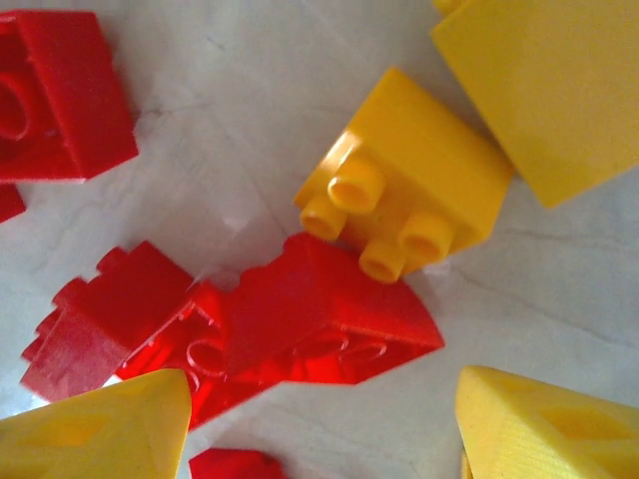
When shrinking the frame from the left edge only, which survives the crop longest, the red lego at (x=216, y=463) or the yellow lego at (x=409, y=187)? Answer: the yellow lego
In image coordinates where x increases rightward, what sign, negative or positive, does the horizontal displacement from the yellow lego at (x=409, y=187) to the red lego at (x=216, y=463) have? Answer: negative
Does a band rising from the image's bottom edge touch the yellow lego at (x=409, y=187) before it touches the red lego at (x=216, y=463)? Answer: no
